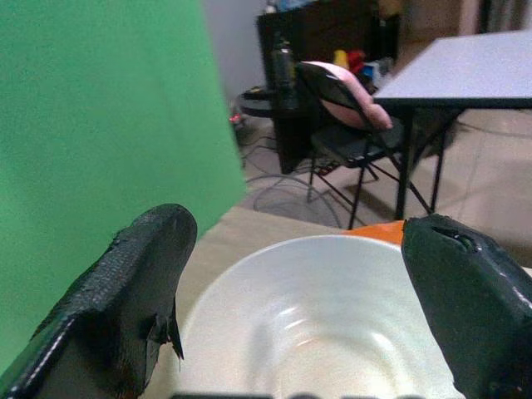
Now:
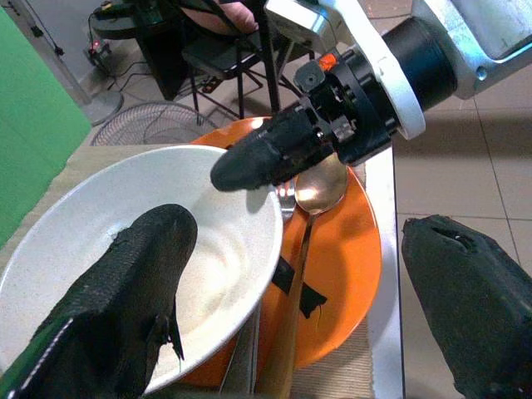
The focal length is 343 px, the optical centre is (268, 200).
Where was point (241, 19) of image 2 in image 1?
[375, 118]
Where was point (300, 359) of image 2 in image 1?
out of view
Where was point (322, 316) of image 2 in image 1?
out of view
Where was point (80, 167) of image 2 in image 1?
[231, 226]
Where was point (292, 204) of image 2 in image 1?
hidden
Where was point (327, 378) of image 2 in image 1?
out of view
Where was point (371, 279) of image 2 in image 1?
out of view
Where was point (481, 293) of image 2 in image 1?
on the gripper
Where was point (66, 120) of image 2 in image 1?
[230, 183]
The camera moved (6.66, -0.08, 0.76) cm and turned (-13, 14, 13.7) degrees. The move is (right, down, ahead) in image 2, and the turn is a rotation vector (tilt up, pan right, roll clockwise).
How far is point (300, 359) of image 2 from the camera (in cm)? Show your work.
Same point in image 1: out of view, so can't triangulate
Estimated depth: about 19.0 cm
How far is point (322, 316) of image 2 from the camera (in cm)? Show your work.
Same point in image 1: out of view, so can't triangulate
Estimated depth: about 20.3 cm
